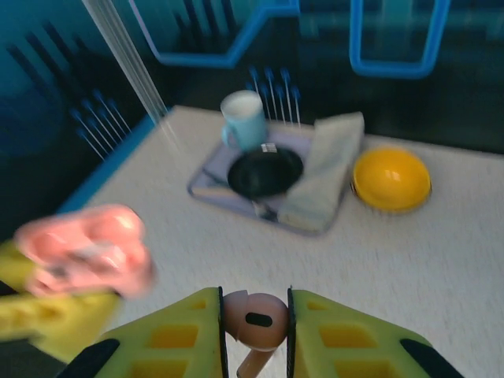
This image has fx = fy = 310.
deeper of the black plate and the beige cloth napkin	The black plate
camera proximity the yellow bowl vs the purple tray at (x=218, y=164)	The yellow bowl
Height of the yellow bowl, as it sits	80 millimeters
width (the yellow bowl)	111 millimeters
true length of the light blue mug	122 millimeters
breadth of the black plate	146 millimeters
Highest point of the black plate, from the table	26 millimeters
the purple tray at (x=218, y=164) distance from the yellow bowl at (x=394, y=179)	354 millimeters
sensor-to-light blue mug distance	613 millimeters
